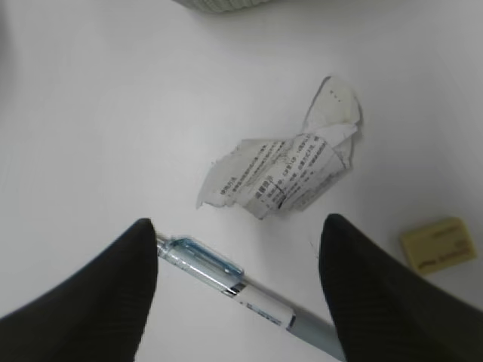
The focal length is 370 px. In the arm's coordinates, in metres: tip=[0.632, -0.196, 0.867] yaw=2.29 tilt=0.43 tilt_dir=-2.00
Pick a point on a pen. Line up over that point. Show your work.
Pen: pixel (227, 283)
Where the gripper would land: (256, 219)
Offset right in the image ≈ -0.020 m
Offset up in the image ≈ -0.041 m
Image right, in the arm's axes = (cos(yaw), sin(yaw)) = (cos(2.29), sin(2.29)) = (-0.659, 0.752)
Image up, in the arm's axes = (-sin(yaw), cos(yaw)) = (-0.752, -0.659)
Move = offset right × image right + offset up × image up = -0.020 × (-0.659, 0.752) + (-0.041) × (-0.752, -0.659) = (0.044, 0.012) m
Goal = tip + move = (0.632, -0.196) + (0.044, 0.012) = (0.676, -0.184) m
Distance to move = √(0.044² + 0.012²) = 0.046 m
Lined up before the move (within 0.02 m)? 0.046 ≥ 0.02, so no
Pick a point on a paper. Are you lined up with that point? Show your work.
Paper: pixel (283, 173)
Where the gripper would land: (256, 219)
Offset right in the image ≈ 0.011 m
Offset up in the image ≈ 0.021 m
Image right, in the arm's axes = (cos(yaw), sin(yaw)) = (cos(2.29), sin(2.29)) = (-0.659, 0.752)
Image up, in the arm's axes = (-sin(yaw), cos(yaw)) = (-0.752, -0.659)
Move = offset right × image right + offset up × image up = 0.011 × (-0.659, 0.752) + 0.021 × (-0.752, -0.659) = (-0.023, -0.006) m
Goal = tip + move = (0.632, -0.196) + (-0.023, -0.006) = (0.609, -0.202) m
Distance to move = √((-0.023)² + (-0.006)²) = 0.024 m
Lined up (within 0.02 m)? 0.024 ≥ 0.02, so no
